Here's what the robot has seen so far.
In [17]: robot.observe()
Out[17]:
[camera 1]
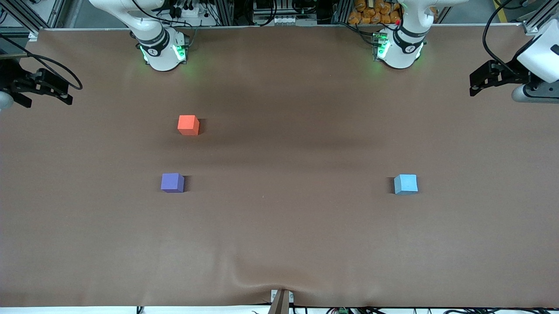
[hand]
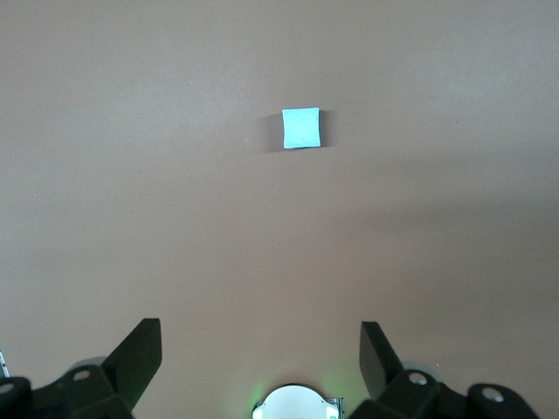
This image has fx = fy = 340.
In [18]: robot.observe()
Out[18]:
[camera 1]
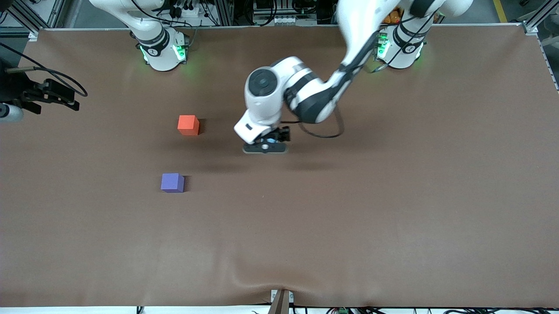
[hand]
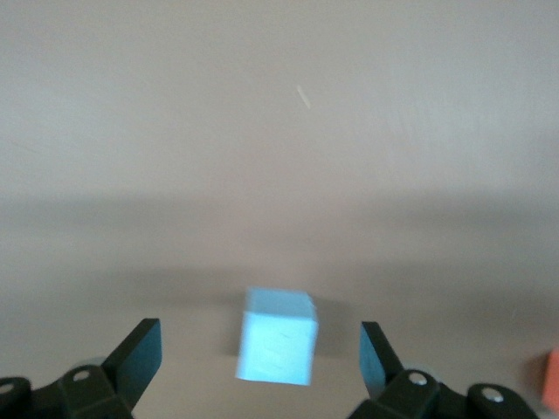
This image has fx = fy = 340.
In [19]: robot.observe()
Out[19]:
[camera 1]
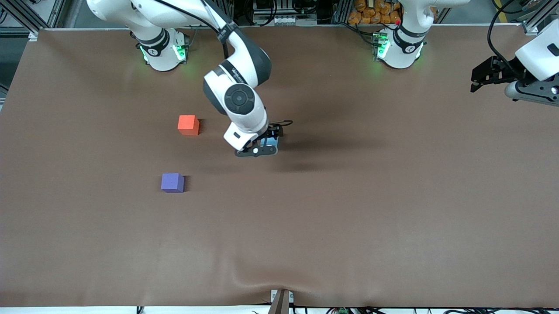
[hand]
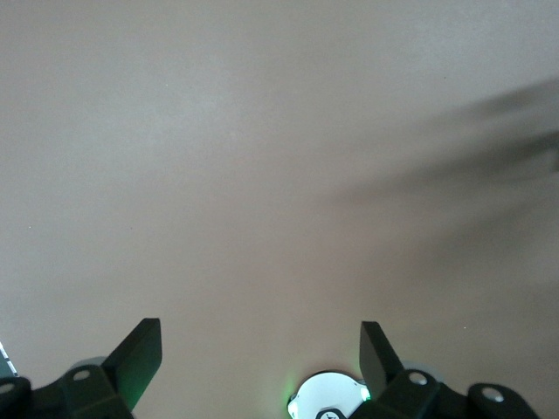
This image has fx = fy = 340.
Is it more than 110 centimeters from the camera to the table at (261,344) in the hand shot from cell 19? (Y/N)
N

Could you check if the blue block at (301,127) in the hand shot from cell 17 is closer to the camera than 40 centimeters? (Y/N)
N

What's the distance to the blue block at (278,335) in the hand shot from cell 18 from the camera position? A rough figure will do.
25 centimeters

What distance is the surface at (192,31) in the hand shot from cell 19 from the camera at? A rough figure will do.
55 centimeters

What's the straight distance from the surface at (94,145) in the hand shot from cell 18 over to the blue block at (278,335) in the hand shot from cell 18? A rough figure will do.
23 centimeters

